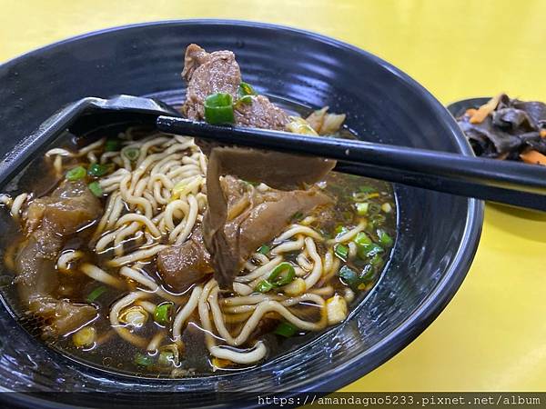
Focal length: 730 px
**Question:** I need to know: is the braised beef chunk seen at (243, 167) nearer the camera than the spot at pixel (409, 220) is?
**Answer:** yes

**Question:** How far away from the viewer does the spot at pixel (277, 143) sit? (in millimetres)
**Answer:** 217 mm

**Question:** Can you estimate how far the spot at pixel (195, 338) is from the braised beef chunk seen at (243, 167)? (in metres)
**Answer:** 0.063 m

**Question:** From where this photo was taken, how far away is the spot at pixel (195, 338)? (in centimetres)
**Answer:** 25.3 cm

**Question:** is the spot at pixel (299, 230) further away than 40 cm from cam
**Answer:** no

